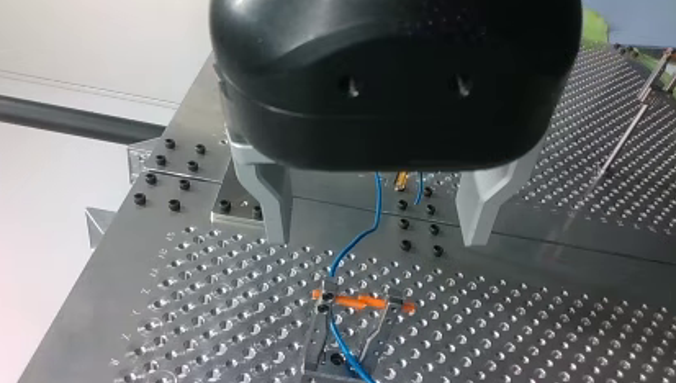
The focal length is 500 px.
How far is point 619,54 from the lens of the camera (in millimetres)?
1054

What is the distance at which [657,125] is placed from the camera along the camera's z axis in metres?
0.800

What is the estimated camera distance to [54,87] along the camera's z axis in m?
1.767

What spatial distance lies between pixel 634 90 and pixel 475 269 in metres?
0.660

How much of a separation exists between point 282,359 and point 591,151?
544mm

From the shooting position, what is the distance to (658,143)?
0.749 m

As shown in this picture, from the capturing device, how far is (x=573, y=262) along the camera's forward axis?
0.490 metres

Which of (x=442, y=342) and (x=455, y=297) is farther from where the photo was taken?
(x=455, y=297)

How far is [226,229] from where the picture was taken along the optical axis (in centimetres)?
43.1

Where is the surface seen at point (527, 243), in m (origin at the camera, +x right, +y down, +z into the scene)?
(0.192, 0.052, 0.501)

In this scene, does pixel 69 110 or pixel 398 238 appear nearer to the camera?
pixel 398 238

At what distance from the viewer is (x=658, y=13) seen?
1.194 meters

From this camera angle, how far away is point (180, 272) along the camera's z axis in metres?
0.385

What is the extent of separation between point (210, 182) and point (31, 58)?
5.234 feet

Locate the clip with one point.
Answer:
[349,346]

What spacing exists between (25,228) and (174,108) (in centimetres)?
68.5

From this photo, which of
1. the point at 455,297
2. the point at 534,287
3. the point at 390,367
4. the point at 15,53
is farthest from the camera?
the point at 15,53

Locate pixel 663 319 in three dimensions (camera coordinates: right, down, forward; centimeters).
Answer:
(29.9, 11.8, 45.2)
